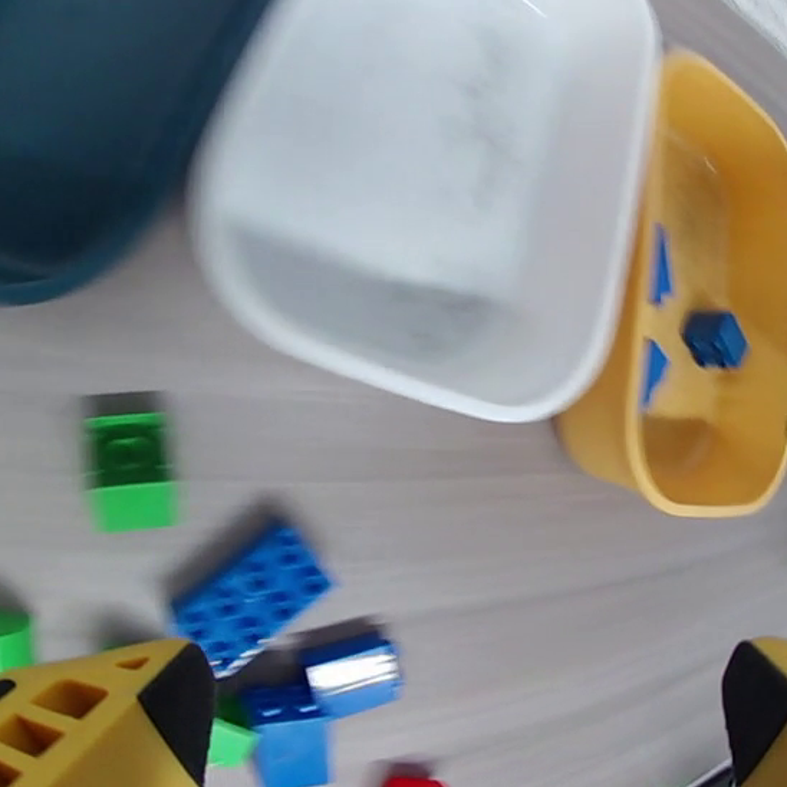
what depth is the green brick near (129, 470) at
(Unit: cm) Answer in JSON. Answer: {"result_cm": 18.4}
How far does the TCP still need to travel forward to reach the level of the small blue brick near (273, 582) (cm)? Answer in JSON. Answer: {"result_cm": 10.4}
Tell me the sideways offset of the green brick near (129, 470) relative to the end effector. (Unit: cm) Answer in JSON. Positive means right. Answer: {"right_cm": -11.0}
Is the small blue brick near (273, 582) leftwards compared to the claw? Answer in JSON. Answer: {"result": true}
